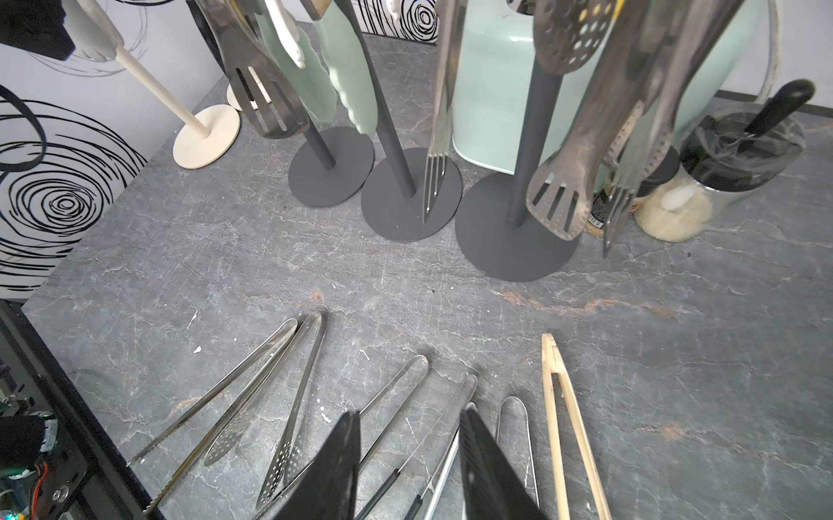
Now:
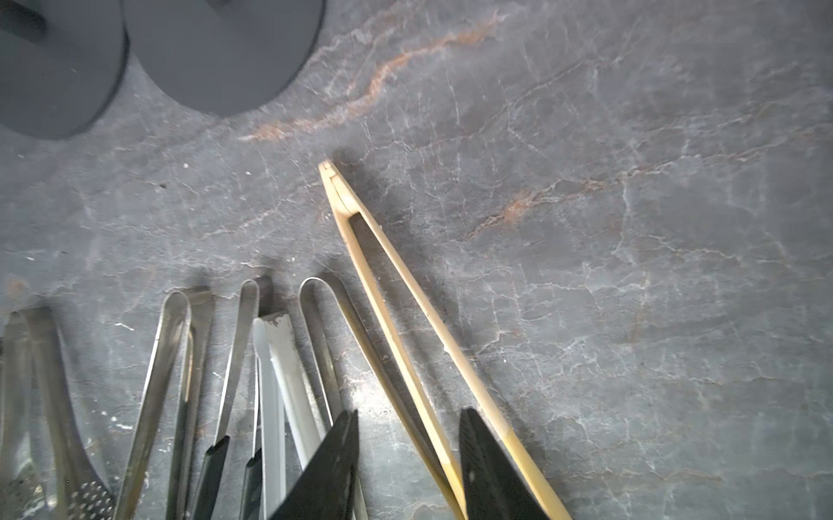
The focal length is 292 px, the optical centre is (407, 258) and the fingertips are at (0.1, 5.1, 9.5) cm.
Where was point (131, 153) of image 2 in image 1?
[423, 265]
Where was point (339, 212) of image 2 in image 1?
[551, 369]
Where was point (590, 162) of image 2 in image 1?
[737, 430]
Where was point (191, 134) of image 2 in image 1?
[463, 274]
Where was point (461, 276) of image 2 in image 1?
[616, 456]
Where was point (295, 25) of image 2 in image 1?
[551, 254]
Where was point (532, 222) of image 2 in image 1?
[682, 448]
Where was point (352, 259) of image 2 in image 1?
[543, 400]
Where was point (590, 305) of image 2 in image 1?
out of view
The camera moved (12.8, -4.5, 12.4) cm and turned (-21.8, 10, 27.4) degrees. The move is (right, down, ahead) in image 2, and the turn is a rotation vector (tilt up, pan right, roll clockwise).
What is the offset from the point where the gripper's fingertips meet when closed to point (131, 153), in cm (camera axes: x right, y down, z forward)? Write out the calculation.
In image 1: (423, 265)
Lens distortion: small
Without the rotation = (423, 265) rotated by (21.8, -10, -27.4) degrees = (346, 157)
Parallax in x = 346 − 131 = 215 px
Pixels from centre = 346 − 407 = -61 px
Depth = (focal length × move right − pixels from centre × move ahead) ÷ parallax = (292 × 12.8 − (-61) × 12.4) ÷ 215 = (3737.6 − (-756.4)) ÷ 215 = 4494 ÷ 215 = 20.9 cm
Right of the camera ≈ -19.8 cm
Down from the camera ≈ -7.1 cm
Offset = (right, down, depth) − fingertips = (-19.8, -7.1, 20.9) − (0.1, 5.1, 9.5) = (-19.9, -12.2, 11.4) cm
Between the fingers? no
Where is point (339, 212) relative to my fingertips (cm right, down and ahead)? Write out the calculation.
In image 1: (551, 369)
Lens distortion: small
Without the rotation = (551, 369) rotated by (21.8, -10, -27.4) degrees = (496, 195)
Parallax in x = 496 − 339 = 157 px
Pixels from centre = 496 − 407 = 89 px
Depth = (focal length × move right − pixels from centre × move ahead) ÷ parallax = (292 × 12.8 − 89 × 12.4) ÷ 157 = (3737.6 − 1103.6) ÷ 157 = 2634 ÷ 157 = 16.8 cm
Right of the camera = (x − centre x) × depth ÷ focal length = (339 − 407) × 16.8 ÷ 292 = -3.9 cm
Down from the camera = (y − centre y) × depth ÷ focal length = (212 − 258) × 16.8 ÷ 292 = -2.6 cm
Offset = (right, down, depth) − fingertips = (-3.9, -2.6, 16.8) − (0.1, 5.1, 9.5) = (-4.0, -7.7, 7.3) cm
Between the fingers? no
